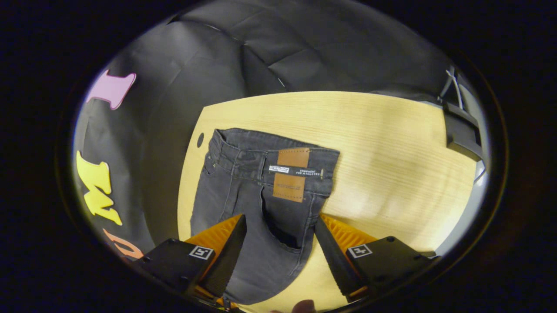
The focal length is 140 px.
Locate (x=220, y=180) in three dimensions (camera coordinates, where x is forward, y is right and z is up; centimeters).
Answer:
(26.6, -12.1, -4.8)

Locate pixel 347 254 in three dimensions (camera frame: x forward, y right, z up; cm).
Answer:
(6.2, 4.4, -7.0)

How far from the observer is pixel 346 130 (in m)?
0.157

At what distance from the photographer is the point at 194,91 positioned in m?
0.435

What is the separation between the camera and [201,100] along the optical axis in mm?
481

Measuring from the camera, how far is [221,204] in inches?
10.06

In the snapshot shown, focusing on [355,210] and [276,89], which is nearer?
[355,210]

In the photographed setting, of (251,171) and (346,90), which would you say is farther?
(346,90)

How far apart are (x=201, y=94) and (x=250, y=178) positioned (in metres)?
0.517

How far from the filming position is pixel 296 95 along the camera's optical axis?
21.5 cm

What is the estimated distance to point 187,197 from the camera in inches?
16.44

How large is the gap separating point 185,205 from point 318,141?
1.801ft

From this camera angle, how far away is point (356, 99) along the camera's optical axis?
0.153 meters

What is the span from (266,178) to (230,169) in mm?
91

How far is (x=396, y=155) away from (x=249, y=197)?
215 millimetres

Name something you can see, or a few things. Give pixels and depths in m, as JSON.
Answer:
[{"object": "wooden table", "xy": [391, 152], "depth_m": 0.119}, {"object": "waist", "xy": [246, 155], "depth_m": 0.229}]

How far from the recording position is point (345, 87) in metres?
0.685

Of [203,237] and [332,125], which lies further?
[332,125]
